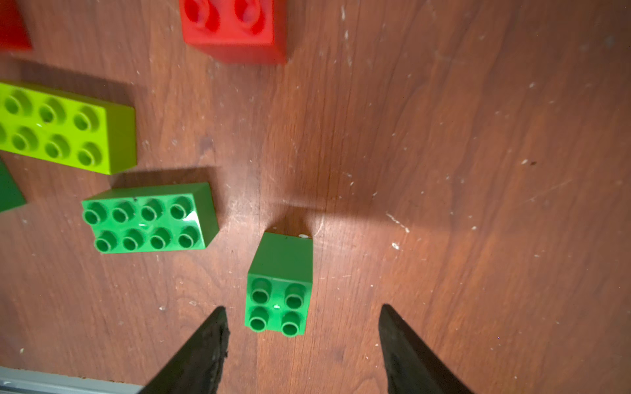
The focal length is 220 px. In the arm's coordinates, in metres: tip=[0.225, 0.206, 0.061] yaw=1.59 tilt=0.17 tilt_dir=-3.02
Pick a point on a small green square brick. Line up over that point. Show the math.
Small green square brick: at (280, 283)
Spot straight below the gripper: (306, 299)
Error right in the picture ≈ -0.013 m
Error up in the picture ≈ 0.006 m
Picture right, in the arm's axes = (cos(yaw), sin(yaw)) = (cos(1.59), sin(1.59)) = (-0.019, 1.000)
Picture up, in the arm's axes = (-sin(yaw), cos(yaw)) = (-1.000, -0.019)
Move = error right × picture right + error up × picture up = -0.013 × (-0.019, 1.000) + 0.006 × (-1.000, -0.019) = (-0.006, -0.013) m
New position = tip + move = (0.225, 0.206) + (-0.006, -0.013) = (0.219, 0.193) m
Distance to move = √((-0.006)² + (-0.013)²) = 0.014 m
Lined up before the move (within 0.02 m)? 0.014 < 0.02, so yes
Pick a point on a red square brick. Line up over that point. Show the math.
Red square brick: at (235, 30)
Spot straight below the gripper: (306, 299)
Error right in the picture ≈ -0.025 m
Error up in the picture ≈ 0.103 m
Picture right, in the arm's axes = (cos(yaw), sin(yaw)) = (cos(1.59), sin(1.59)) = (-0.019, 1.000)
Picture up, in the arm's axes = (-sin(yaw), cos(yaw)) = (-1.000, -0.019)
Move = error right × picture right + error up × picture up = -0.025 × (-0.019, 1.000) + 0.103 × (-1.000, -0.019) = (-0.103, -0.027) m
New position = tip + move = (0.225, 0.206) + (-0.103, -0.027) = (0.122, 0.179) m
Distance to move = √((-0.103)² + (-0.027)²) = 0.106 m
Lined up before the move (within 0.02 m)? 0.106 ≥ 0.02, so no
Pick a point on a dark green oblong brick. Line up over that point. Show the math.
Dark green oblong brick: at (150, 219)
Spot straight below the gripper: (306, 299)
Error right in the picture ≈ -0.083 m
Error up in the picture ≈ 0.029 m
Picture right, in the arm's axes = (cos(yaw), sin(yaw)) = (cos(1.59), sin(1.59)) = (-0.019, 1.000)
Picture up, in the arm's axes = (-sin(yaw), cos(yaw)) = (-1.000, -0.019)
Move = error right × picture right + error up × picture up = -0.083 × (-0.019, 1.000) + 0.029 × (-1.000, -0.019) = (-0.027, -0.084) m
New position = tip + move = (0.225, 0.206) + (-0.027, -0.084) = (0.198, 0.122) m
Distance to move = √((-0.027)² + (-0.084)²) = 0.088 m
Lined up before the move (within 0.02 m)? 0.088 ≥ 0.02, so no
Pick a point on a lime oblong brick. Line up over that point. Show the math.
Lime oblong brick: at (64, 125)
Spot straight below the gripper: (306, 299)
Error right in the picture ≈ -0.118 m
Error up in the picture ≈ 0.073 m
Picture right, in the arm's axes = (cos(yaw), sin(yaw)) = (cos(1.59), sin(1.59)) = (-0.019, 1.000)
Picture up, in the arm's axes = (-sin(yaw), cos(yaw)) = (-1.000, -0.019)
Move = error right × picture right + error up × picture up = -0.118 × (-0.019, 1.000) + 0.073 × (-1.000, -0.019) = (-0.071, -0.119) m
New position = tip + move = (0.225, 0.206) + (-0.071, -0.119) = (0.154, 0.087) m
Distance to move = √((-0.071)² + (-0.119)²) = 0.139 m
Lined up before the move (within 0.02 m)? 0.139 ≥ 0.02, so no
